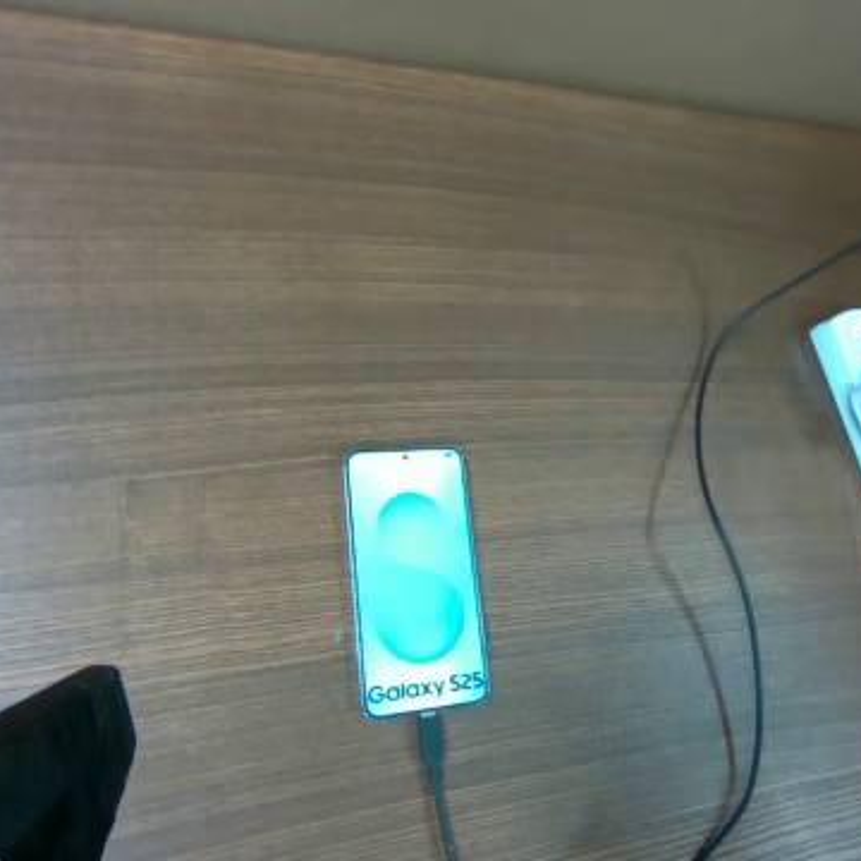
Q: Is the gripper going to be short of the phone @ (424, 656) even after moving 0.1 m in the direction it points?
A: Yes
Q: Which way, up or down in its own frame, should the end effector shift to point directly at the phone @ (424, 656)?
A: Down
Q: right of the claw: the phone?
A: No
